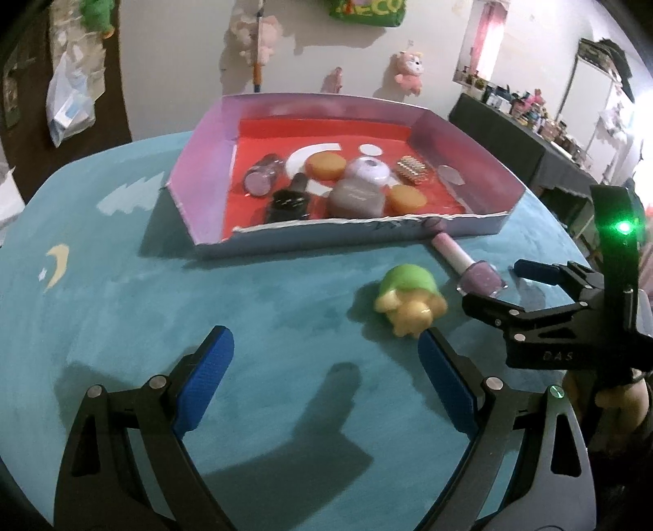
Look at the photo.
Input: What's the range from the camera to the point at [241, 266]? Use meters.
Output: 0.176
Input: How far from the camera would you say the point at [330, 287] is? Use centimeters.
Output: 17.4
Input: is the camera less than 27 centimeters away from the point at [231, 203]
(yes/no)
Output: yes
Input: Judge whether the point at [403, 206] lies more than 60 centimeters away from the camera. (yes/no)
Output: no
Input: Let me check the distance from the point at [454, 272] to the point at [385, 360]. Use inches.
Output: 4.2
